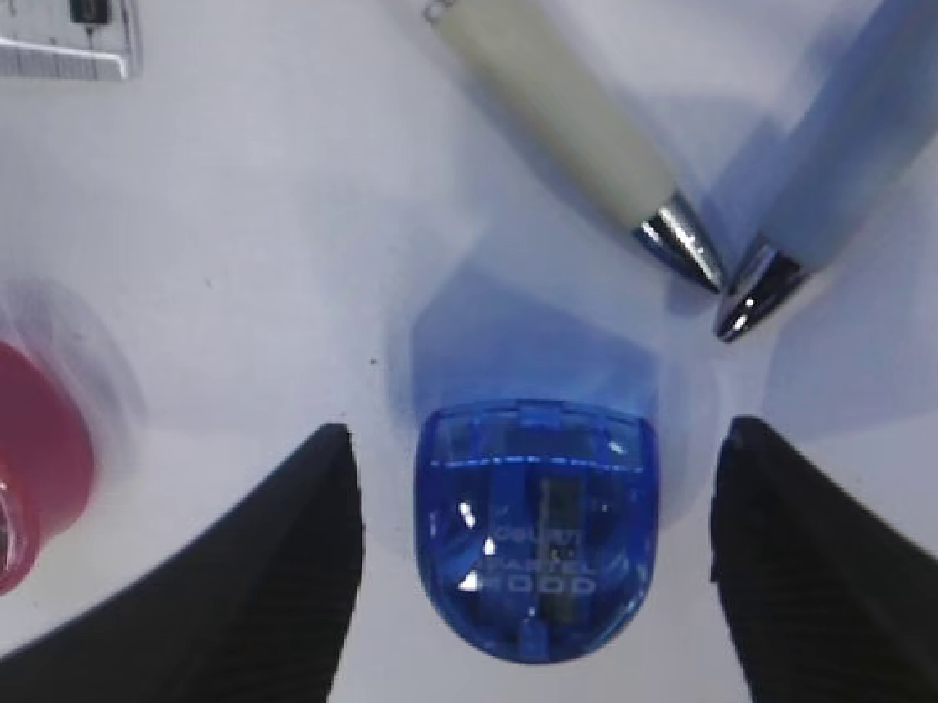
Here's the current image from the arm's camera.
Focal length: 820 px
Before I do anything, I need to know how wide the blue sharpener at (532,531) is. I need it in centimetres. The blue sharpener at (532,531): about 3.6 centimetres.
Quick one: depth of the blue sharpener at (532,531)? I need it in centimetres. Depth: 12.1 centimetres.
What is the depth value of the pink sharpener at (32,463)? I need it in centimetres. Somewhere near 12.7 centimetres.
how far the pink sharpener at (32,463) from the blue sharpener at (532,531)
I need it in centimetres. Roughly 7.7 centimetres in a straight line.
